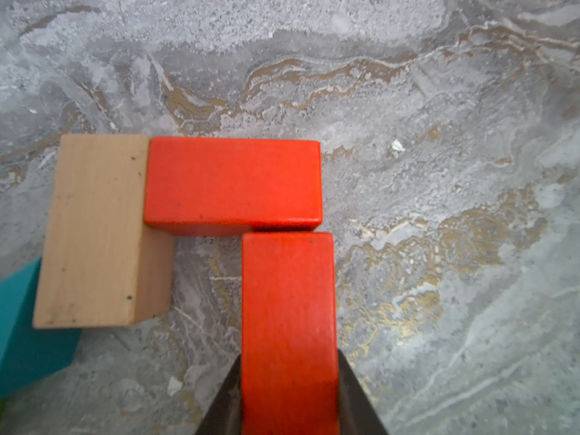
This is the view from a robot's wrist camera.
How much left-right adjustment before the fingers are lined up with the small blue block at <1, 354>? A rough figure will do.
I'd say 8 centimeters left.
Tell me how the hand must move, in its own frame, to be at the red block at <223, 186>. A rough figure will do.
It's 2 centimeters left, 6 centimeters up and 2 centimeters forward.
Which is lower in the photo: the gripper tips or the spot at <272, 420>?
In the photo, the spot at <272, 420> appears lower than the gripper tips.
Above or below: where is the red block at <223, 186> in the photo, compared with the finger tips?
In the photo, the red block at <223, 186> is above the finger tips.
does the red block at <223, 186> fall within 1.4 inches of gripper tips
No.
